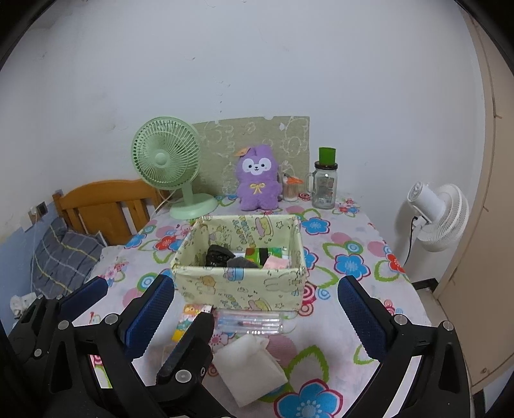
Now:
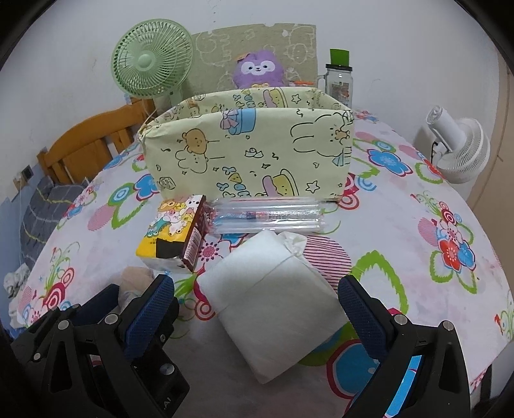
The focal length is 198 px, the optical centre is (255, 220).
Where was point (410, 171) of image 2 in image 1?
[368, 273]
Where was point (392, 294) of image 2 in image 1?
[318, 371]
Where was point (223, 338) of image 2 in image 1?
[222, 385]
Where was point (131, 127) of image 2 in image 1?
[145, 200]
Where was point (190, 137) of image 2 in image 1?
[205, 278]
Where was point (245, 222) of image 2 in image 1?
[237, 326]
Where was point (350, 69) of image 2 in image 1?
[336, 167]
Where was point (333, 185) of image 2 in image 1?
[292, 305]
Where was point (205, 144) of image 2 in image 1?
[214, 283]
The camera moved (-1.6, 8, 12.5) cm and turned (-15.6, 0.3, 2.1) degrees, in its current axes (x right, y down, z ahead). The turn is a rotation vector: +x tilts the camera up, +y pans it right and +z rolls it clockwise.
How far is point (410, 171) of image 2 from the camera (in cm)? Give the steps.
Same point in image 1: (368, 273)
Lens distortion: too large to triangulate
Depth ≈ 23.4 cm
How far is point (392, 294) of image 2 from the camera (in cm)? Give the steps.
Same point in image 1: (318, 371)
Lens distortion: too large to triangulate
Depth ≈ 11.9 cm
